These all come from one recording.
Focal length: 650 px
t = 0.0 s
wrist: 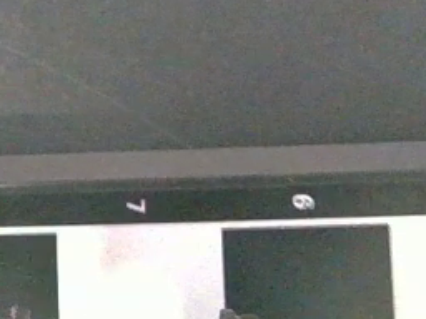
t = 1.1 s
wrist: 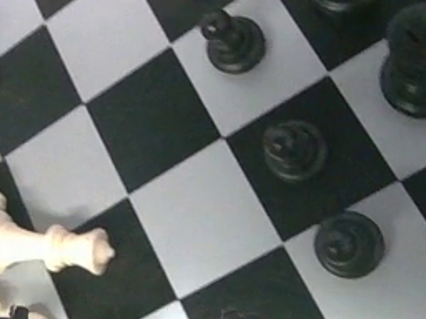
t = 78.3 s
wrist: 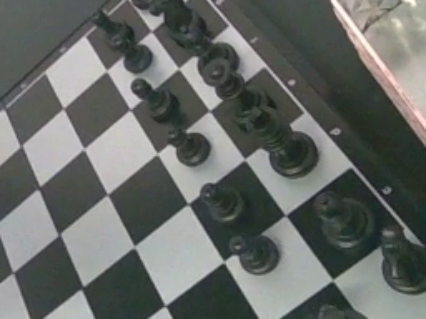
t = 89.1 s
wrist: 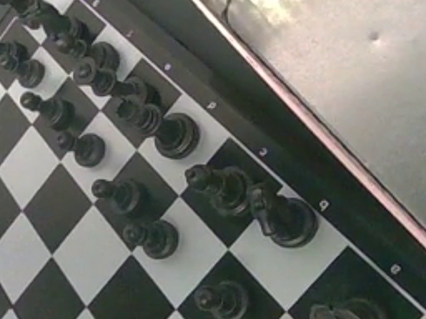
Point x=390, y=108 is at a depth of 24.6 cm.
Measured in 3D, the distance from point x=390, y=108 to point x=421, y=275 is 6.1 cm.
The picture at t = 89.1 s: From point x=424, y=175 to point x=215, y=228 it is 7.6 cm.
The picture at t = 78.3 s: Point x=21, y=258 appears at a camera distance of 31.9 cm.
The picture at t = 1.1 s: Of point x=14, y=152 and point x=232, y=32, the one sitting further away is point x=14, y=152.
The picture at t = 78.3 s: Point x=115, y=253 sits 29.7 cm from the camera.
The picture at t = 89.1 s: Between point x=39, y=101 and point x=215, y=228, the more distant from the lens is point x=39, y=101.
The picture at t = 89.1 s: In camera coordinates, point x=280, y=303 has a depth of 23.5 cm.
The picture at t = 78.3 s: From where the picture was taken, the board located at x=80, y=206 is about 31.4 cm away.
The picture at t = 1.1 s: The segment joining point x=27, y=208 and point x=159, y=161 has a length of 4.5 cm.
